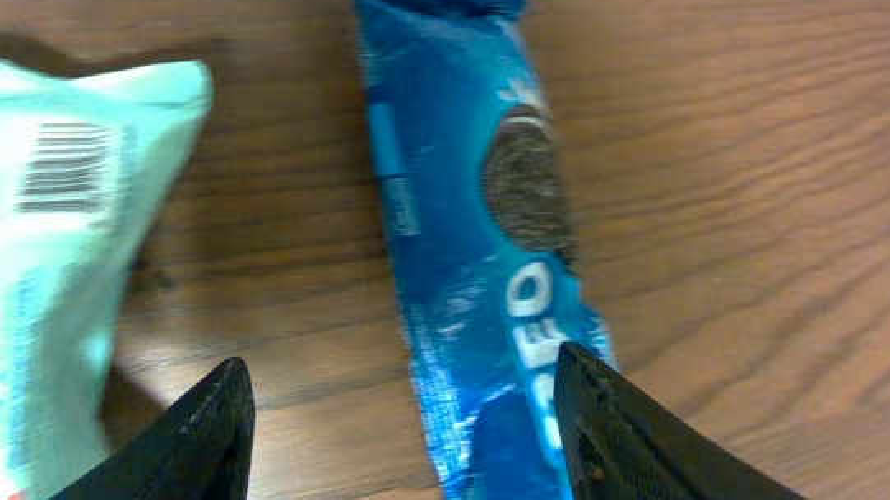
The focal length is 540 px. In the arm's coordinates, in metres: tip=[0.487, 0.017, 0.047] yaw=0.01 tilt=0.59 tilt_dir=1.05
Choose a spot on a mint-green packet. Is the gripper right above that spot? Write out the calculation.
Mint-green packet: pixel (17, 239)
Spot straight below the gripper: (329, 346)
Gap right in the image ~ -0.065 m
Gap up in the image ~ 0.029 m
Image right, in the arm's axes = (cos(yaw), sin(yaw)) = (cos(0.01), sin(0.01)) = (1.000, 0.010)
Image up, in the arm's axes = (-sin(yaw), cos(yaw)) = (-0.010, 1.000)
Move = gap right * image right + gap up * image up = -0.065 * (1.000, 0.010) + 0.029 * (-0.010, 1.000) = (-0.065, 0.028) m
New position = tip + move = (0.487, 0.017) + (-0.065, 0.028) = (0.422, 0.045) m
Distance to move = sqrt((-0.065)**2 + 0.028**2) = 0.071 m
Lined up (within 0.02 m)? 0.071 >= 0.02, so no
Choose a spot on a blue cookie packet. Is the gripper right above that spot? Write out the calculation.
Blue cookie packet: pixel (469, 222)
Spot straight below the gripper: (329, 346)
Gap right in the image ~ 0.027 m
Gap up in the image ~ 0.033 m
Image right, in the arm's axes = (cos(yaw), sin(yaw)) = (cos(0.01), sin(0.01)) = (1.000, 0.010)
Image up, in the arm's axes = (-sin(yaw), cos(yaw)) = (-0.010, 1.000)
Move = gap right * image right + gap up * image up = 0.027 * (1.000, 0.010) + 0.033 * (-0.010, 1.000) = (0.027, 0.033) m
New position = tip + move = (0.487, 0.017) + (0.027, 0.033) = (0.514, 0.050) m
Distance to move = sqrt(0.027**2 + 0.033**2) = 0.043 m
Lined up (within 0.02 m)? 0.043 >= 0.02, so no
